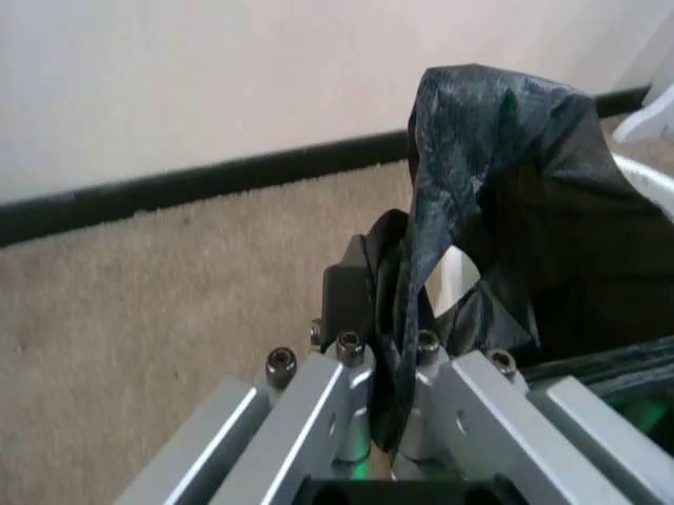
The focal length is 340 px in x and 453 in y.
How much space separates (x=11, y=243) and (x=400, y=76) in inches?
24.64

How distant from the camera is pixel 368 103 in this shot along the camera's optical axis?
0.584 metres

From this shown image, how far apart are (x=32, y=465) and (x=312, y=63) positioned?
0.503m

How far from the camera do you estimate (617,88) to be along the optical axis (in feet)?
2.697

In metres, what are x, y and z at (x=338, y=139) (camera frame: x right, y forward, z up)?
(0.002, 0.607, 0.151)

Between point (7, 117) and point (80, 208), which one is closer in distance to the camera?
point (7, 117)

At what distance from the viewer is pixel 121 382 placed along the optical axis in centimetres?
41.3

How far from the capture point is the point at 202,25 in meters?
0.423

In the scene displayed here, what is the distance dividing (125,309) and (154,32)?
0.273 m

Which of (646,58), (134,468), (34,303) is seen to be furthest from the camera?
(646,58)

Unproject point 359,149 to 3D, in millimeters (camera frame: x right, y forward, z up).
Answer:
(41, 633, 143)

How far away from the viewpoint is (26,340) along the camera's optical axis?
1.392 ft

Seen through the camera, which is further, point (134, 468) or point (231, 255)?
point (231, 255)

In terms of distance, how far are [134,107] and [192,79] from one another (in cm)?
8.2

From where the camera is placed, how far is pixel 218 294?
0.490 meters

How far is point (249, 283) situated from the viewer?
0.505m

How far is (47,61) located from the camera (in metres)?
0.386

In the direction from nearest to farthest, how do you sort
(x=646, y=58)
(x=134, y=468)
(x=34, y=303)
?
(x=134, y=468) < (x=34, y=303) < (x=646, y=58)

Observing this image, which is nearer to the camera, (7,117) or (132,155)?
(7,117)

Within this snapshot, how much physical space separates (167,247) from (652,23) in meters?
1.015

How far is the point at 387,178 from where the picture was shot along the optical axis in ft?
2.137

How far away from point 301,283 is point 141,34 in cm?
31.5

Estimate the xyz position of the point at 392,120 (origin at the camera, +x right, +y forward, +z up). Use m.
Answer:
(0.100, 0.625, 0.181)
